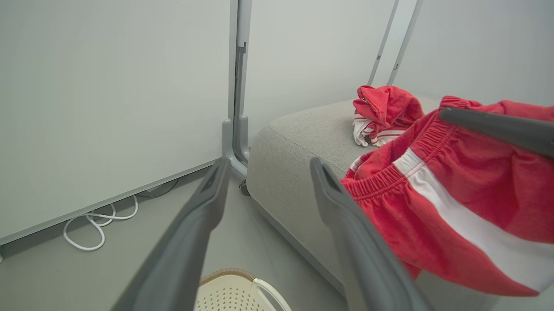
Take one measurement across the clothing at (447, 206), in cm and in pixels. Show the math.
Real span ~ 14.7 cm
Edges: (447, 96), (447, 280)
Apparent span = 280 - 96 = 184 px
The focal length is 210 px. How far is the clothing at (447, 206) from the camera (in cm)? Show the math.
Depth = focal length * real span / apparent span = 210 * 14.7 / 184 = 16.8 cm
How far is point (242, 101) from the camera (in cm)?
79.1
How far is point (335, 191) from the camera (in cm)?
7.7
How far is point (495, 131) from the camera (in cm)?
14.4
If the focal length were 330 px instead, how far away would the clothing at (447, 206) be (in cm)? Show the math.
Depth = focal length * real span / apparent span = 330 * 14.7 / 184 = 26.4 cm
